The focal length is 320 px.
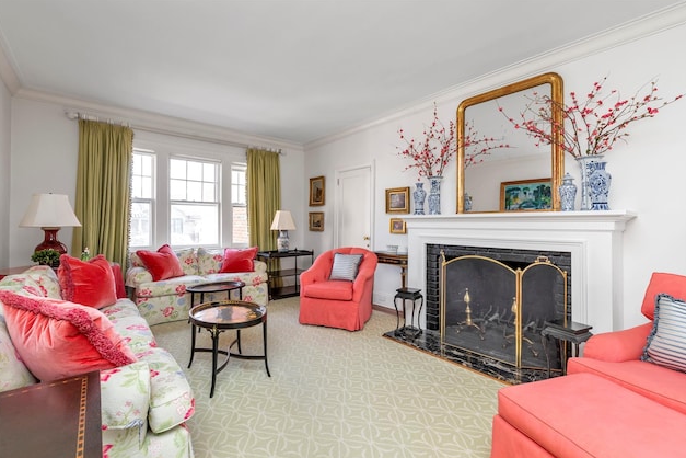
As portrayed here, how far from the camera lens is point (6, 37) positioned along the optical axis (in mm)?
2603

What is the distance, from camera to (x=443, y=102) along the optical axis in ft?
12.0

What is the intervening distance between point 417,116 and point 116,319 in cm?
372

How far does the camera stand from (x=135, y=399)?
1291 mm

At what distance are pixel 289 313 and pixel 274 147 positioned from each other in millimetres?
2919

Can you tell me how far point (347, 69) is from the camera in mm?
3112

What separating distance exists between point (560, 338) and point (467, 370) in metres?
0.77

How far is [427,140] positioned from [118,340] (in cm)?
346

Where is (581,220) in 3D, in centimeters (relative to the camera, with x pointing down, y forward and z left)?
(-6, 242, -179)

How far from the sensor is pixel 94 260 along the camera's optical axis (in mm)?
2955

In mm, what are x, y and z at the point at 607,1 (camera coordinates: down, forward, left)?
(-1532, 2176, -1787)

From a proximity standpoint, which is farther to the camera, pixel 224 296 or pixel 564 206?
pixel 224 296

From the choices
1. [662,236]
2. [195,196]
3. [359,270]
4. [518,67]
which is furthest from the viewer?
[195,196]

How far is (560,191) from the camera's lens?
263cm

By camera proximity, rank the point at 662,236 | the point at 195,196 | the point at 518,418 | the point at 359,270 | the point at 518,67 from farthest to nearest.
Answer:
the point at 195,196 → the point at 359,270 → the point at 518,67 → the point at 662,236 → the point at 518,418

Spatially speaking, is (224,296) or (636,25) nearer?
(636,25)

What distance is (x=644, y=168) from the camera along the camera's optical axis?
239cm

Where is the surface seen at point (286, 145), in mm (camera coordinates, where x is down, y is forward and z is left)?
(-1499, 5784, 1019)

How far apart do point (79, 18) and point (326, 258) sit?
3151 millimetres

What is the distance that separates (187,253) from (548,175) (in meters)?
4.40

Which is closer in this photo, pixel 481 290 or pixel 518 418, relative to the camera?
pixel 518 418

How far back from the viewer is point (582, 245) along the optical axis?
8.01ft

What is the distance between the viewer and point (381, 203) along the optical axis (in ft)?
14.8
